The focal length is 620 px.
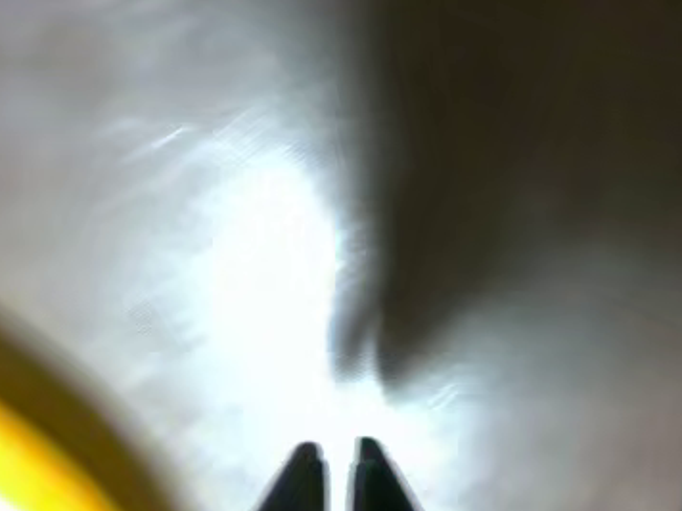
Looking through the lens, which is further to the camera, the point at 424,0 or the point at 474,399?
the point at 474,399

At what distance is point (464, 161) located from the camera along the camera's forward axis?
0.263 ft

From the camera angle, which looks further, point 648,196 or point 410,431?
point 410,431

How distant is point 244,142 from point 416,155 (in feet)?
0.076

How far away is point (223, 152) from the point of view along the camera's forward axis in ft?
0.279

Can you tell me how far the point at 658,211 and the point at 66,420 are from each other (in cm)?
11.2

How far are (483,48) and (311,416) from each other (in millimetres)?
68

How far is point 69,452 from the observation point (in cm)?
12.9

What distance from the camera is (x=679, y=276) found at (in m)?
0.083

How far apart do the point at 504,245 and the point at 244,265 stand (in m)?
0.038

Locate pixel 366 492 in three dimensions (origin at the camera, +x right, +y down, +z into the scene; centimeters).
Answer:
(0.3, 2.9, 7.5)

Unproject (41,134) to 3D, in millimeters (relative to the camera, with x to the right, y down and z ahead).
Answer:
(-43, -17, 88)

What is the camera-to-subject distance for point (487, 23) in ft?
0.232

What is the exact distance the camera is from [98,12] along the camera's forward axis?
0.254 ft

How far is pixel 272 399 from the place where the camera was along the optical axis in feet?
0.360

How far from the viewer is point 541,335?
0.092 meters

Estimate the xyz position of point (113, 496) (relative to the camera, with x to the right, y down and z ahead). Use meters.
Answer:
(-0.050, 0.053, 0.135)

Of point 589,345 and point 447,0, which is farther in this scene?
point 589,345

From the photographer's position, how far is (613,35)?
0.227ft

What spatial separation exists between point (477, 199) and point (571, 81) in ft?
0.061
